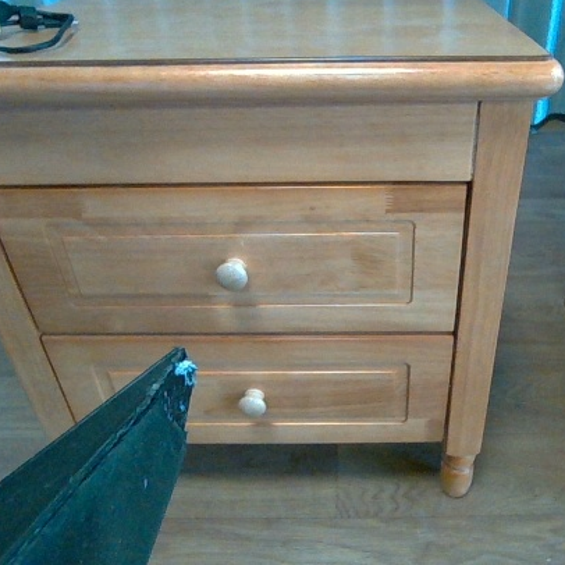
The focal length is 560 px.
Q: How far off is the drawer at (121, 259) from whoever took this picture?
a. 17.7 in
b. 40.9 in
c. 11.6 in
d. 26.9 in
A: a. 17.7 in
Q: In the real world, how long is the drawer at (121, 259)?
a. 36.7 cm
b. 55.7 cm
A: a. 36.7 cm
